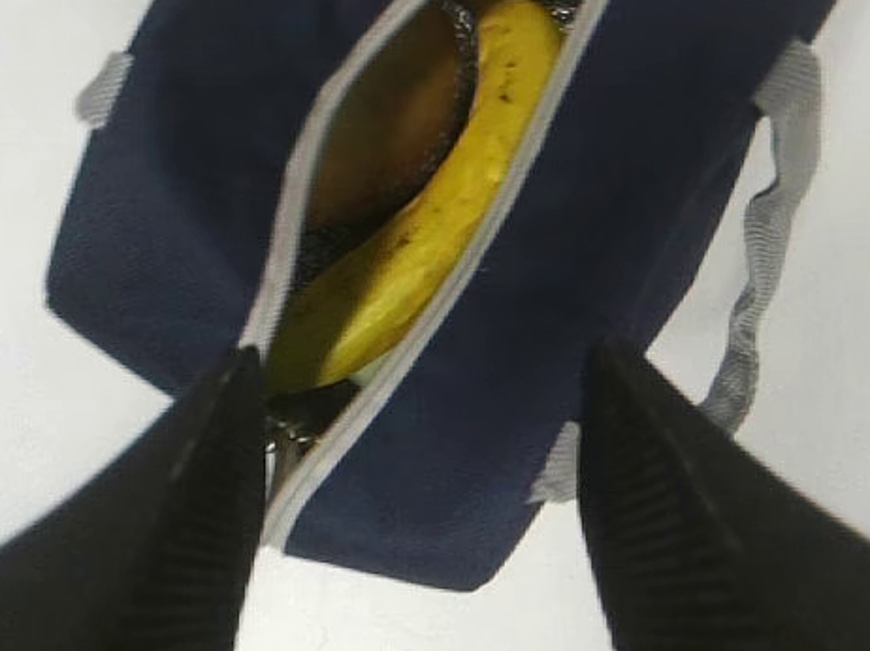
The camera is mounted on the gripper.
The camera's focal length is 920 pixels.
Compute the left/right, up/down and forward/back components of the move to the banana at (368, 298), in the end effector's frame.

Left 0.011 metres / down 0.037 metres / forward 0.094 metres.

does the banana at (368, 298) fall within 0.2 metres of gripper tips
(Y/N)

Y.

